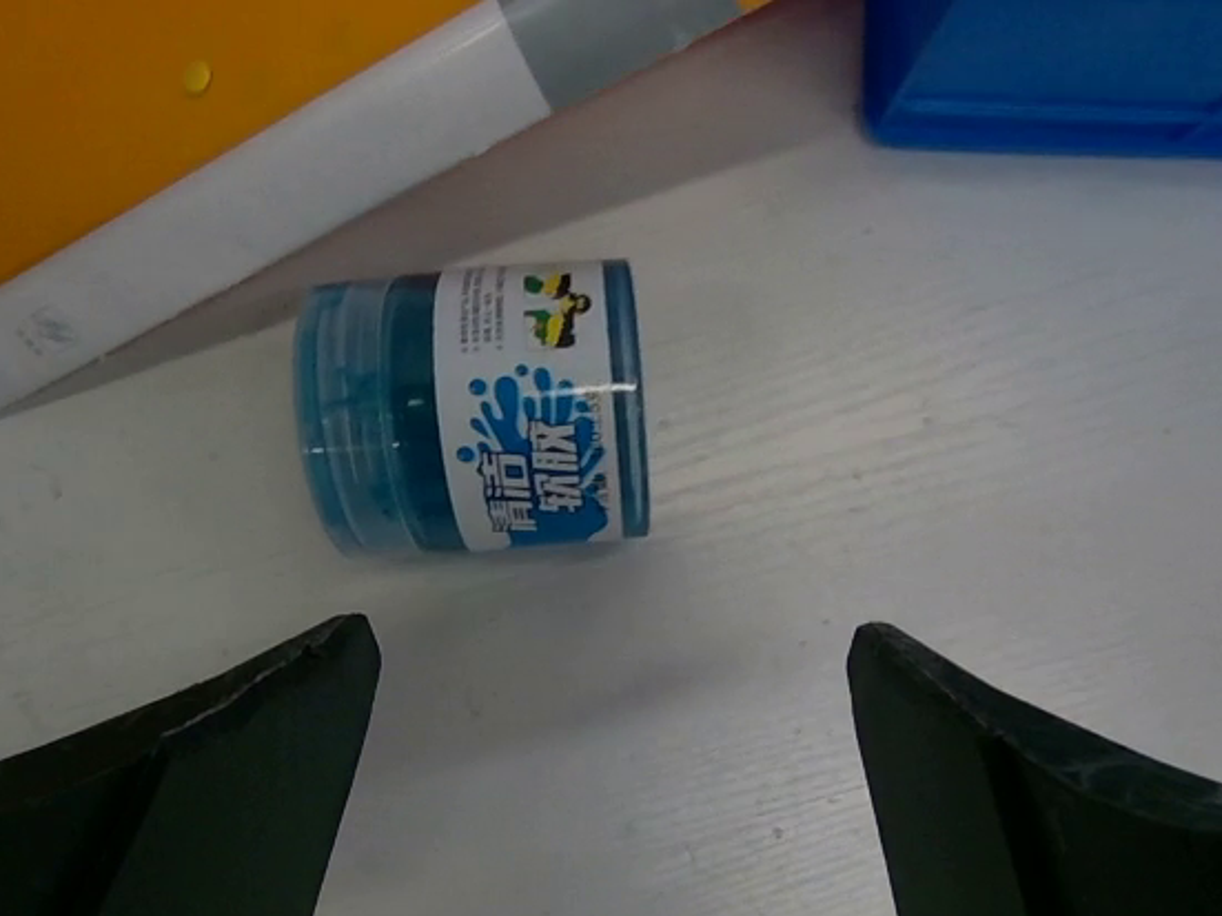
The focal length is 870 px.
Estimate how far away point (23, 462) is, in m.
0.23
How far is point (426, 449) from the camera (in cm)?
17.5
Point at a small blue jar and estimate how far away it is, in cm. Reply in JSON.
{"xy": [471, 398], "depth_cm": 17.2}
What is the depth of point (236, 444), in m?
0.23
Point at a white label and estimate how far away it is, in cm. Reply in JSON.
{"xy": [520, 331], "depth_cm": 17.3}
